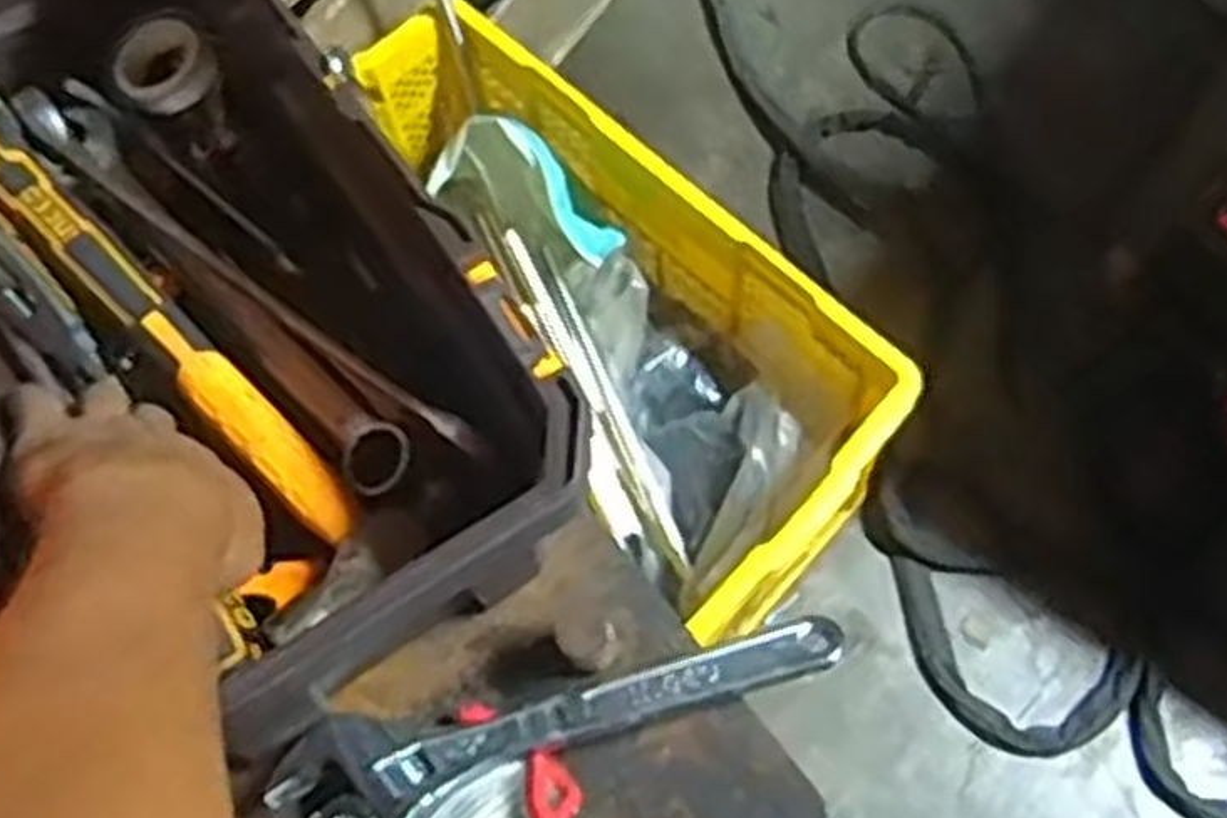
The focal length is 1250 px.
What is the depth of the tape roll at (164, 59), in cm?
68.3
